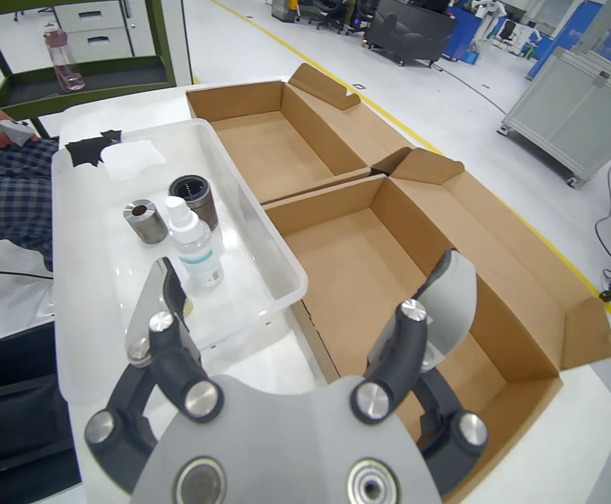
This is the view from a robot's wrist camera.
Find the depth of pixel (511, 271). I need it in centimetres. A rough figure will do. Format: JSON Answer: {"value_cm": 33}
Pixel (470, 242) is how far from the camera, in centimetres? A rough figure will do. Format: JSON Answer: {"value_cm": 33}
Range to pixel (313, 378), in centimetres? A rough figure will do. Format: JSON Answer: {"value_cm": 25}
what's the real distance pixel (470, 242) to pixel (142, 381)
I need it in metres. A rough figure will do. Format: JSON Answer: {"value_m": 0.40}
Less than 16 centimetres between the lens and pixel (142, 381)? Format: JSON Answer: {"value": true}
